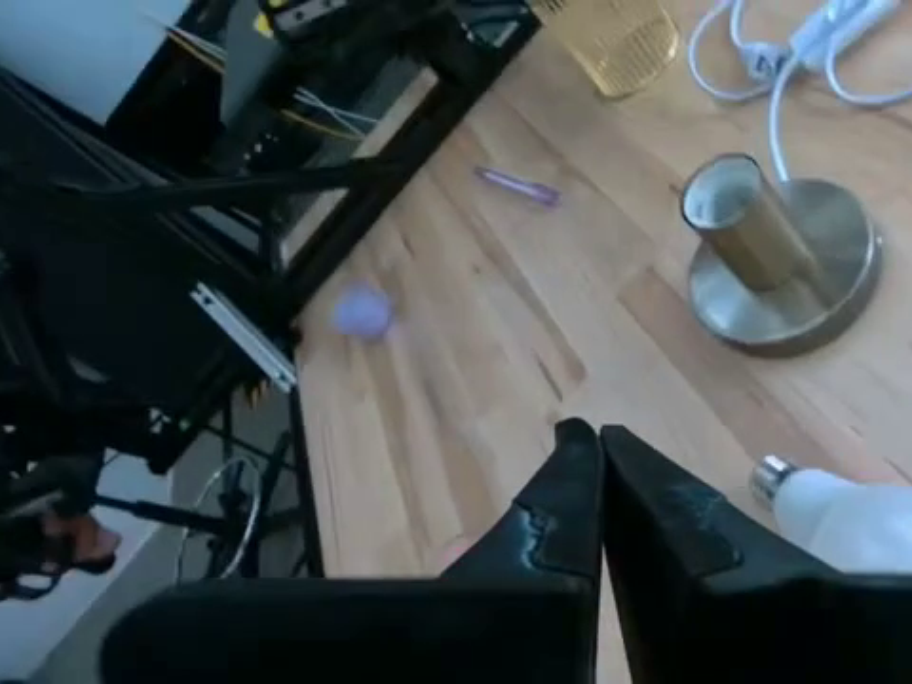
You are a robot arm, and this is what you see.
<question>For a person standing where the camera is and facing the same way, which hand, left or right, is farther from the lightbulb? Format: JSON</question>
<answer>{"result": "left"}</answer>
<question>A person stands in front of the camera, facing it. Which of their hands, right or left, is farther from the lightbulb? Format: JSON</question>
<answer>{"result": "right"}</answer>
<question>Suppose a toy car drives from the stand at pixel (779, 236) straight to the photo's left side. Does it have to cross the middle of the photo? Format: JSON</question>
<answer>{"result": "yes"}</answer>
